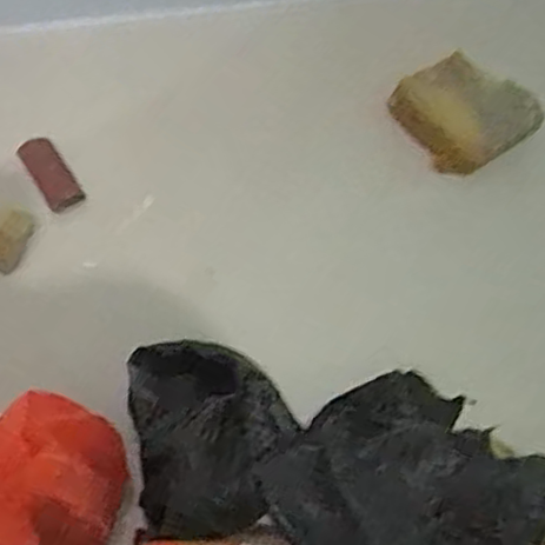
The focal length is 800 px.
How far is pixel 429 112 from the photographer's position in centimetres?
109.0

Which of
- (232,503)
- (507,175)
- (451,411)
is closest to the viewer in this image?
(232,503)

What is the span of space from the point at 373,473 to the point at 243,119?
0.524m

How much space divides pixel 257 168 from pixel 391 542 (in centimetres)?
54.7

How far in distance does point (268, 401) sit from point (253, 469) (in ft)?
0.246

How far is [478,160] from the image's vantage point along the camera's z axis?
3.543 ft

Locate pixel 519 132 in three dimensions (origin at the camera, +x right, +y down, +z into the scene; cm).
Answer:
(32.1, -18.2, 105.5)

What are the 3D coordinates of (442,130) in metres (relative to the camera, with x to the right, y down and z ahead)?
(0.225, -0.190, 1.076)

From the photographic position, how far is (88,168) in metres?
1.009

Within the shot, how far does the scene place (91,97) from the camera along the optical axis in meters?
1.027

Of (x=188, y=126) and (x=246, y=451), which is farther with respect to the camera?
(x=188, y=126)

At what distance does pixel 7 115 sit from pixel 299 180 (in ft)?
1.297

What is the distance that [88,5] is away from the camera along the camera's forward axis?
101.0 cm

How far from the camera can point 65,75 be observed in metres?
1.035

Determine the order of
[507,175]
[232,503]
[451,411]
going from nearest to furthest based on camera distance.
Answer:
[232,503] < [451,411] < [507,175]

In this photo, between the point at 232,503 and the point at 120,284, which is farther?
the point at 120,284

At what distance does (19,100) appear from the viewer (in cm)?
103.4

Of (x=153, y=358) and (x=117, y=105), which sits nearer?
(x=153, y=358)

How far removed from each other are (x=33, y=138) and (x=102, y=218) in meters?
0.147

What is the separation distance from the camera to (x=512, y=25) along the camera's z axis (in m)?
0.938

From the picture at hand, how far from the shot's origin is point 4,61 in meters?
1.034

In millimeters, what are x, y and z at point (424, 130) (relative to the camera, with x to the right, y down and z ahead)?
(203, -191, 1079)

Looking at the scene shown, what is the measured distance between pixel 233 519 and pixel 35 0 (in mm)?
663
